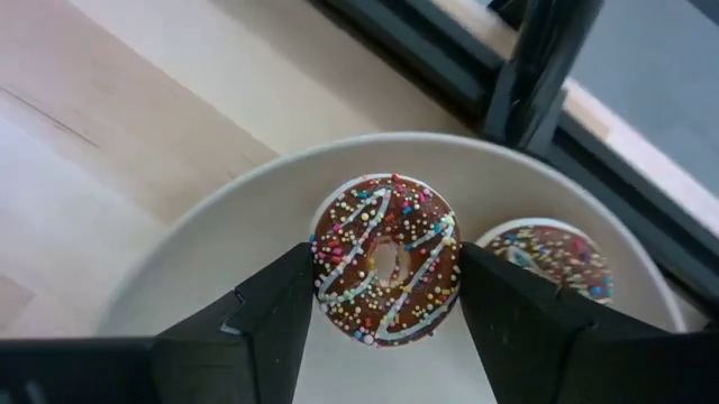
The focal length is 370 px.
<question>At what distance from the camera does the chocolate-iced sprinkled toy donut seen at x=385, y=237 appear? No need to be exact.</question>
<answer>Depth: 10 centimeters.</answer>
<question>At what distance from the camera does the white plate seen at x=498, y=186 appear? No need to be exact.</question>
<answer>Depth: 12 centimeters.</answer>
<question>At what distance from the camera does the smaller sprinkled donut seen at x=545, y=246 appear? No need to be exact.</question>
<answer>Depth: 12 centimeters.</answer>
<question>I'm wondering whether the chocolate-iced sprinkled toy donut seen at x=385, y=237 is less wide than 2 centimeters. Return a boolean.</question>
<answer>false</answer>
